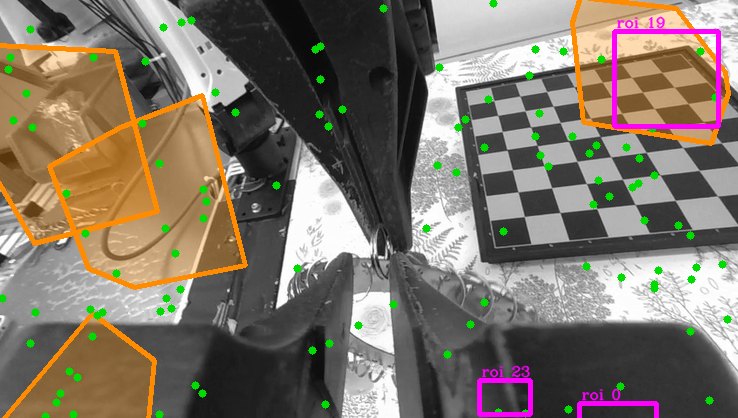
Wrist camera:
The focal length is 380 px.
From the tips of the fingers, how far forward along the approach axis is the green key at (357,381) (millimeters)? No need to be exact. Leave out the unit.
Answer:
22
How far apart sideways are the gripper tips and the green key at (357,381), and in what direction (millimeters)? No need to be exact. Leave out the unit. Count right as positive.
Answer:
-14
